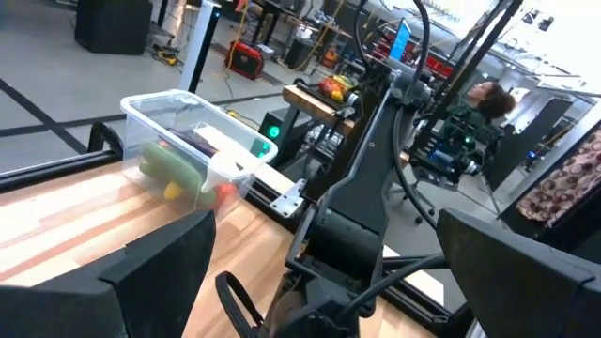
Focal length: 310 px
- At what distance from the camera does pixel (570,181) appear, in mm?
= 3434
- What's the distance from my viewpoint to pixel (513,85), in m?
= 4.136
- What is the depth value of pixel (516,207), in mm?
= 3708
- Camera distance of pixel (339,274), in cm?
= 25.8
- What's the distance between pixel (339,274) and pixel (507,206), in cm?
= 438.1
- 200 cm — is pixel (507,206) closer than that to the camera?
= nope
